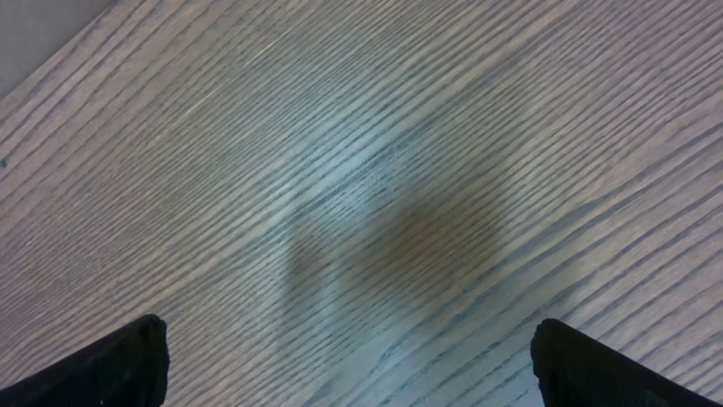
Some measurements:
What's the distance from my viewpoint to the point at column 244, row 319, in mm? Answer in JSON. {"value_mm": 206}
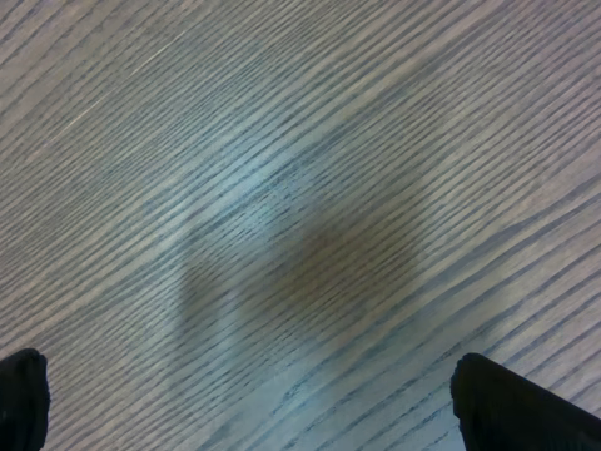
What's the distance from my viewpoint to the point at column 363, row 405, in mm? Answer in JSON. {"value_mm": 198}
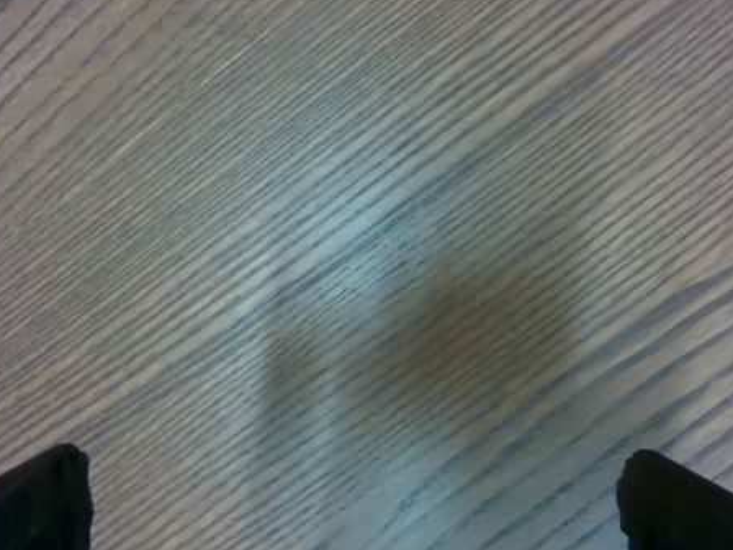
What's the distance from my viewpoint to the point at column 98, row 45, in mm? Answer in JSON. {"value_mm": 212}
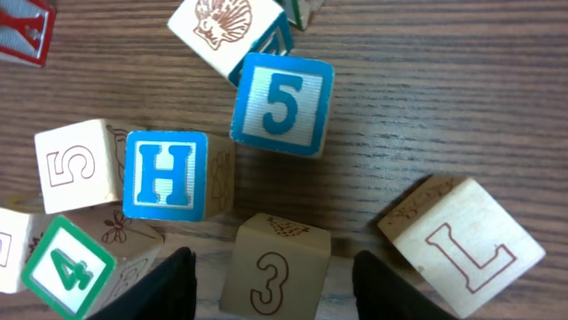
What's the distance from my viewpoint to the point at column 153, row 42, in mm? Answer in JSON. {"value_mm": 134}
